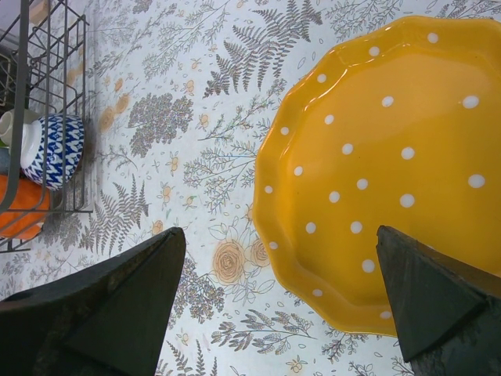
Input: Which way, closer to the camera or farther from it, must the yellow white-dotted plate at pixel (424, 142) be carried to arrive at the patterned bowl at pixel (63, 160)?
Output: farther
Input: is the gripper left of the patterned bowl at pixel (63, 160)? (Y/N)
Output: N
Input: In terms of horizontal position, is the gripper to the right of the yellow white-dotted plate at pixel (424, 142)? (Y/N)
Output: N
